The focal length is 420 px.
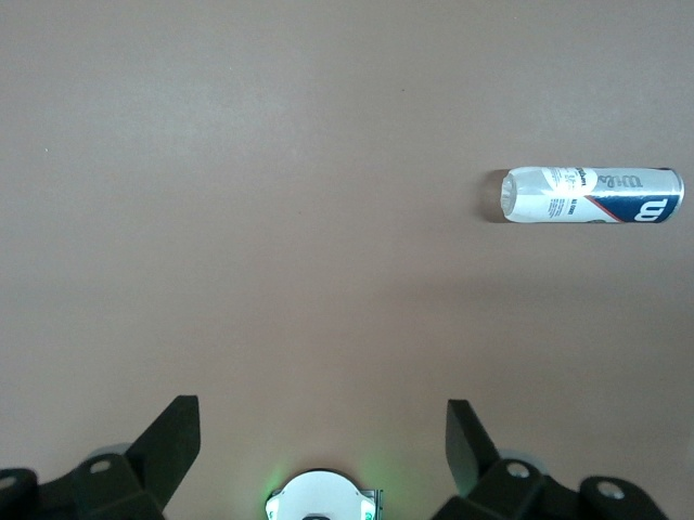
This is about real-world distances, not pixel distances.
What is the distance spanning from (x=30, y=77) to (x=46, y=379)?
0.458 meters

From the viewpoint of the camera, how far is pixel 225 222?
614 millimetres

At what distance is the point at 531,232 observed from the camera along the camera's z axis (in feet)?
2.032

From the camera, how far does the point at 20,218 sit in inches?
24.08

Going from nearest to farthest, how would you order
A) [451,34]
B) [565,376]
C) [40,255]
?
[451,34] → [40,255] → [565,376]

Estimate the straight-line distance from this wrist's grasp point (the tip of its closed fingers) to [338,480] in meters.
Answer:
0.628

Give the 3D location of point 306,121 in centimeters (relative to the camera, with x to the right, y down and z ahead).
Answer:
(-6.1, -19.8, 58.0)

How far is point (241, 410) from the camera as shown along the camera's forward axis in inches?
27.12

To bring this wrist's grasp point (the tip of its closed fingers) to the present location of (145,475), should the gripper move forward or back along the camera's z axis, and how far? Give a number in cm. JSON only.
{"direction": "back", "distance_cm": 5.1}

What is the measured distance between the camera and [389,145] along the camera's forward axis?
588mm

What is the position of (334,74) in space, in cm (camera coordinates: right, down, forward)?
(-2.2, -25.8, 56.6)

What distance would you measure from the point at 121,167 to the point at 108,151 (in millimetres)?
27

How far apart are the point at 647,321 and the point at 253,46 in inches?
28.10

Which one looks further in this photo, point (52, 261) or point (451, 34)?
point (52, 261)

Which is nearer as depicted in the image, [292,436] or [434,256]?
[434,256]

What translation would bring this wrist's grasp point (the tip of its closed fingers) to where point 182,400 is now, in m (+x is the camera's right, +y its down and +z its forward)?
(-0.046, -0.016, -0.023)

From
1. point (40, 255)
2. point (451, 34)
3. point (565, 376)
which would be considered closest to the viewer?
point (451, 34)

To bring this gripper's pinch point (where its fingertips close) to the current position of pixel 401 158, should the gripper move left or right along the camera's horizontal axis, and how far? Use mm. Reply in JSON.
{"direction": "right", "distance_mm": 83}

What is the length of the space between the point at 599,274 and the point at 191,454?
656mm

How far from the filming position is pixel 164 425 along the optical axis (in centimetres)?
12.6

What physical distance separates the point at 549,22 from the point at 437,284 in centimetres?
38.5

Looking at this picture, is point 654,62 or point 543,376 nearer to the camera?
point 654,62

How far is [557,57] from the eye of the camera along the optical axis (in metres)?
0.562

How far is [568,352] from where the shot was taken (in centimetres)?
66.5

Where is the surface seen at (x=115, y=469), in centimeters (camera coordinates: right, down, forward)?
(-5.8, 5.1, 10.2)

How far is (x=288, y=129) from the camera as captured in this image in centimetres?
58.3

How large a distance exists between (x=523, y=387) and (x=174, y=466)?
659mm
